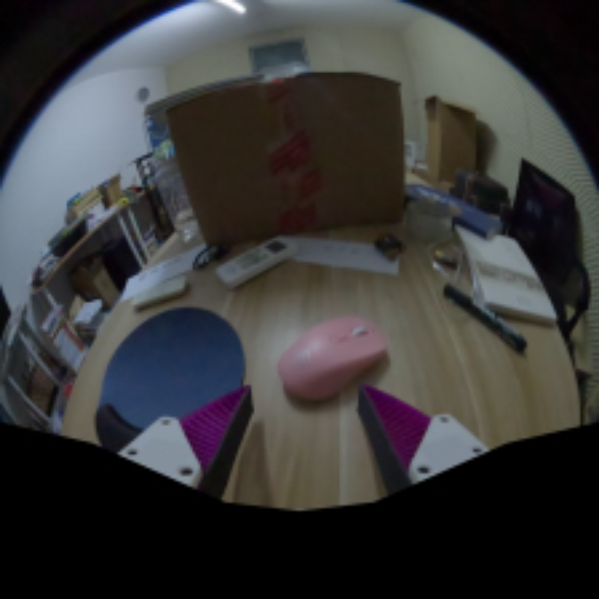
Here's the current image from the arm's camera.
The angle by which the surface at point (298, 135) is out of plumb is 1 deg.
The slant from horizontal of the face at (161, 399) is 1 deg.
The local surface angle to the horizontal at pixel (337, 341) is 10 deg.
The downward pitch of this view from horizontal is 42 deg.
